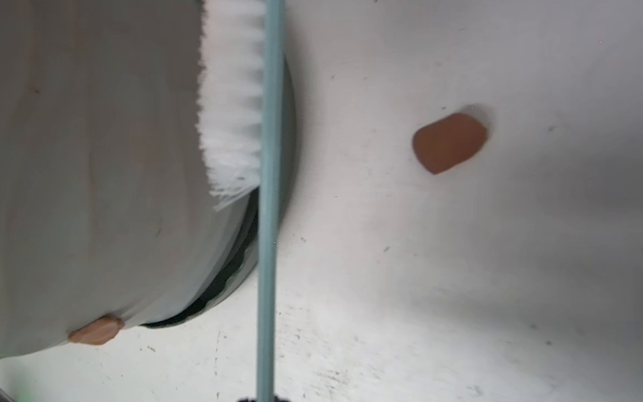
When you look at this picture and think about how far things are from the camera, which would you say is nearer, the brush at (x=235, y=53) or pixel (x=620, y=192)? The brush at (x=235, y=53).
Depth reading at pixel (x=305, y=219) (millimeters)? Around 196 mm.
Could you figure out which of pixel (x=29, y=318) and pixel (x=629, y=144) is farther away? Pixel (x=629, y=144).
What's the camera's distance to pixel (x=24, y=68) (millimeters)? Around 91 mm.
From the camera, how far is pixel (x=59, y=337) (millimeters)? Around 129 mm.
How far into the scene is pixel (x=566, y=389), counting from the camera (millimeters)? Around 147 mm.
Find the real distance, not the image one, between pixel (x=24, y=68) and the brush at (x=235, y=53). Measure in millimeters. Around 65 mm.
